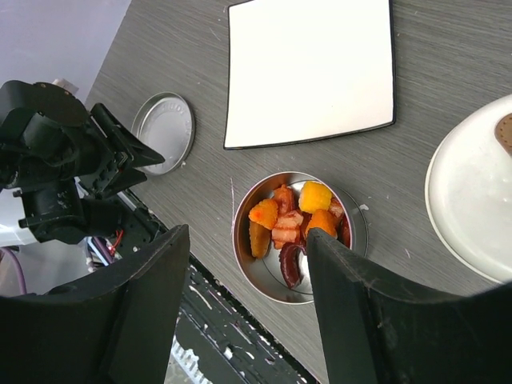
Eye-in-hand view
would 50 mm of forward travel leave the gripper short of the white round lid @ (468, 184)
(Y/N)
N.
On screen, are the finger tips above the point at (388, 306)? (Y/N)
Y.
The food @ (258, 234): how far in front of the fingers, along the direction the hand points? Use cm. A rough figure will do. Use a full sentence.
Along where the gripper points, the separation between its tips and the food @ (258, 234) is 12 cm.
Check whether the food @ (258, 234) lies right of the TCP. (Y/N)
Y.
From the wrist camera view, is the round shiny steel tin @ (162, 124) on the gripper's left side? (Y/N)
Y.
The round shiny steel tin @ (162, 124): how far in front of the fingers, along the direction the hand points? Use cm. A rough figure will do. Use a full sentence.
The forward offset of the round shiny steel tin @ (162, 124) from the gripper's fingertips along the gripper's axis is 34 cm.
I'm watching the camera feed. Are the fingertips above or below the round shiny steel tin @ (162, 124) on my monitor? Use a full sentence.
In the picture, the fingertips are below the round shiny steel tin @ (162, 124).
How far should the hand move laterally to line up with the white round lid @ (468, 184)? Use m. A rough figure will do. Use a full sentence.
Lining my fingers up with the white round lid @ (468, 184) takes a sideways move of 0.12 m right.
